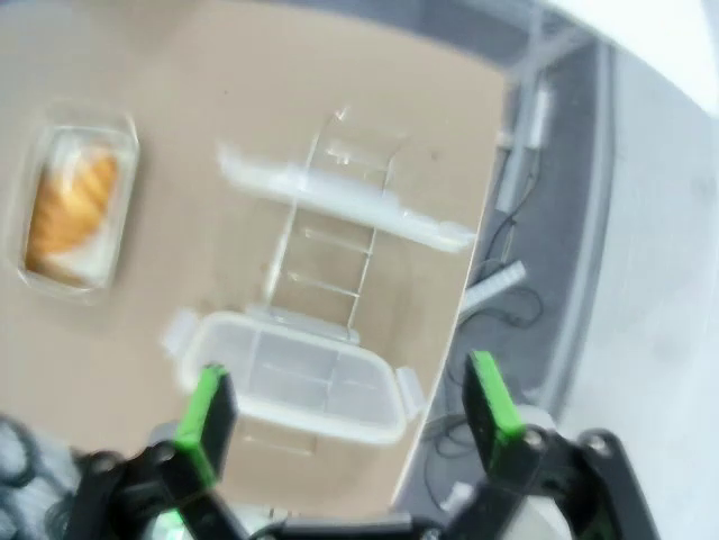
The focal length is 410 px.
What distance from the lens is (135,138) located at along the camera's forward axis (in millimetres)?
391

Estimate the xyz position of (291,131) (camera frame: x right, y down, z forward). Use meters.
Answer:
(-0.079, -0.159, 0.421)

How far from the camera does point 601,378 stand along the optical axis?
4.972 ft

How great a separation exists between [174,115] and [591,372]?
5.926ft

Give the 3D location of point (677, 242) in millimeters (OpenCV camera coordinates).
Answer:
(1206, -134, 1236)

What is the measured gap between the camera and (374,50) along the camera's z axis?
43.5cm

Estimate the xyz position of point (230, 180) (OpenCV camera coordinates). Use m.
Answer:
(-0.142, -0.103, 0.411)

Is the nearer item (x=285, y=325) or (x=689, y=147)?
(x=285, y=325)

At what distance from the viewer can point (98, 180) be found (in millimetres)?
379

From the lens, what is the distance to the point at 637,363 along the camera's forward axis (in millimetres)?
1345

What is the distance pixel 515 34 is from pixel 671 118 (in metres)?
0.769

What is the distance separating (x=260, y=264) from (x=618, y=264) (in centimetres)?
166.3

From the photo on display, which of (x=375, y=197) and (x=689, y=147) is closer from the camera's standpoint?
(x=375, y=197)

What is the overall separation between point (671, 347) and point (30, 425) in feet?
5.834

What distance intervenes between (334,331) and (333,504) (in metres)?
0.213

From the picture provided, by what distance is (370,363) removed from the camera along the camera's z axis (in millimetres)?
439

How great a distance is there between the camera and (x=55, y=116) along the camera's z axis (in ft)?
1.234

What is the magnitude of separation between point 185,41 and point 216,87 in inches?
3.28

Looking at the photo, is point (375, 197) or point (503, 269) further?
point (503, 269)

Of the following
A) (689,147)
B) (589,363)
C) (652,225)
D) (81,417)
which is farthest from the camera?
(589,363)

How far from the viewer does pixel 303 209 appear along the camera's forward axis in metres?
0.424

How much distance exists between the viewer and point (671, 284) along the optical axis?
125.1cm

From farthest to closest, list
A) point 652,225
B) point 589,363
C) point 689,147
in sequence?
point 589,363 > point 652,225 > point 689,147
